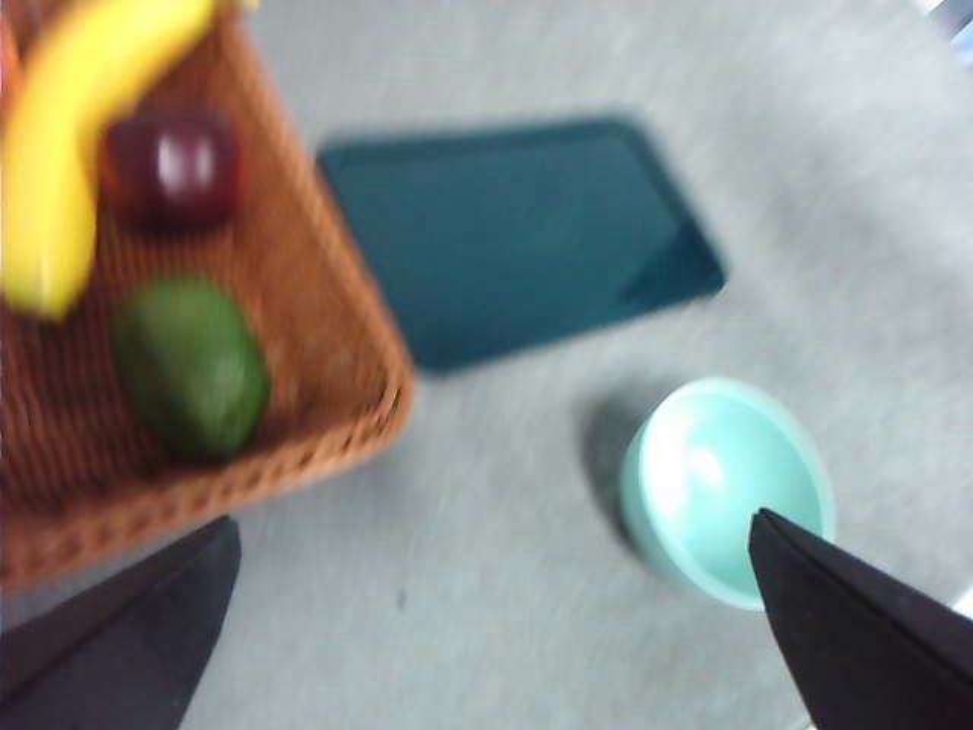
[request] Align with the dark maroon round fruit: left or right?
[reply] Horizontally, the dark maroon round fruit is offset from the gripper to the left.
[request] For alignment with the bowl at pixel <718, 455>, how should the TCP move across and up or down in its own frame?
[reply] To line the gripper up with the bowl at pixel <718, 455> in its own frame, it should move 13.6 centimetres to the right and 13.2 centimetres down.
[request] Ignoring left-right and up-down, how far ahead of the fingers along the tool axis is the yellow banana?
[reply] The forward offset of the yellow banana from the gripper's fingertips along the gripper's axis is 24.5 centimetres.
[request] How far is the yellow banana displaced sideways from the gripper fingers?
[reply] Relative to the jaws, the side-to-side position of the yellow banana is 18.1 centimetres to the left.
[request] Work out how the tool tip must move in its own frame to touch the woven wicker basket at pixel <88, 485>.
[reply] In the end effector's own frame, reaching the woven wicker basket at pixel <88, 485> takes a move of 17.3 centimetres to the left, 7.9 centimetres down and 15.1 centimetres forward.
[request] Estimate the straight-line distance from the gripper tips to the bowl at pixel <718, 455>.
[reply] The Euclidean distance from the gripper fingertips to the bowl at pixel <718, 455> is 33.6 centimetres.
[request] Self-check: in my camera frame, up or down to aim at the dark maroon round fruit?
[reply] To be aimed dead at the dark maroon round fruit, I should move in my camera view up.
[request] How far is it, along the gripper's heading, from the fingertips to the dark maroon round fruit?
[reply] To be level with the dark maroon round fruit, the gripper must still advance 21.0 centimetres.
